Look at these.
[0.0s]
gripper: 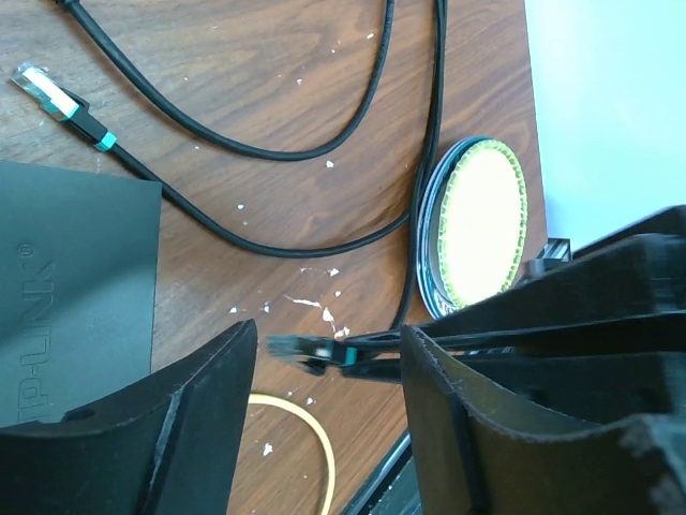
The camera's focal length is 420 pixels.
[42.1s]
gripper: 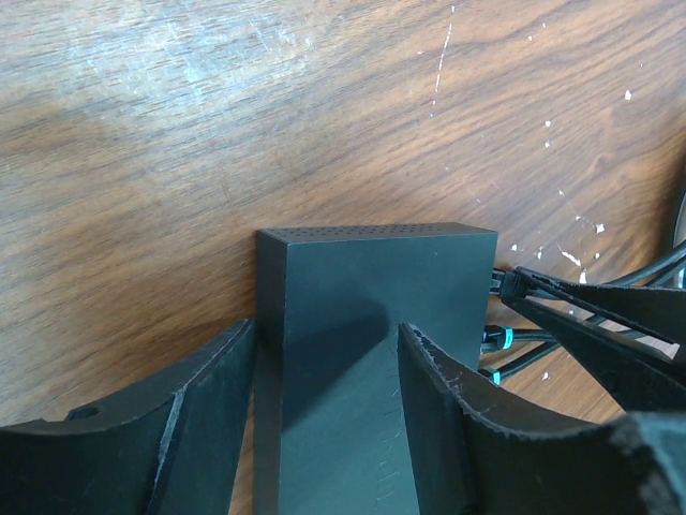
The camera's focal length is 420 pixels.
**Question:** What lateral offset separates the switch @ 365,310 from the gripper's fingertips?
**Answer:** Right by 14 mm

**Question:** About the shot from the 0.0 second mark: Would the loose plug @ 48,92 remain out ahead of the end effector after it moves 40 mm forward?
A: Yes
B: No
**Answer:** A: Yes

